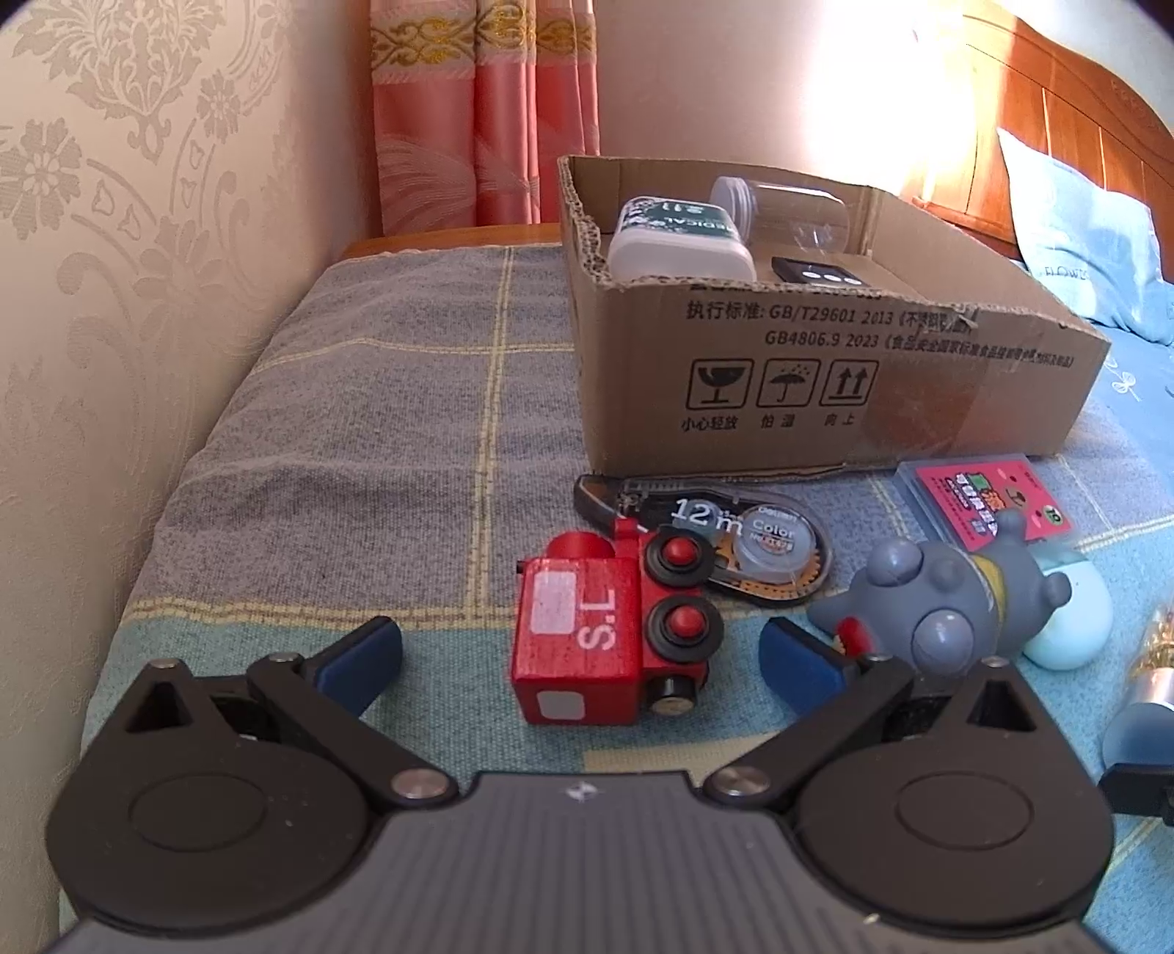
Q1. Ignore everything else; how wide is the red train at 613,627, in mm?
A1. roughly 49 mm

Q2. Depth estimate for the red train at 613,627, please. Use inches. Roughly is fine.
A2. Somewhere near 5 in.

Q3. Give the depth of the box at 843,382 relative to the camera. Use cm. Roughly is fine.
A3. It's 17 cm away.

